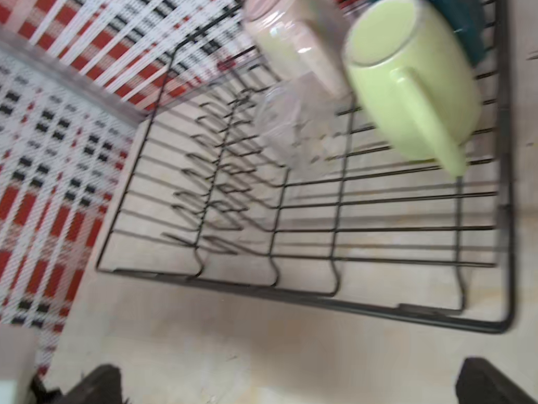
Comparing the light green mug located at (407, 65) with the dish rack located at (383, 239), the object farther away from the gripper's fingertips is the dish rack.
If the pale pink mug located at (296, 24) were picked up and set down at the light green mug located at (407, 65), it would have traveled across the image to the right.
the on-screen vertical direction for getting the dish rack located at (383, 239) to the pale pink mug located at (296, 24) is up
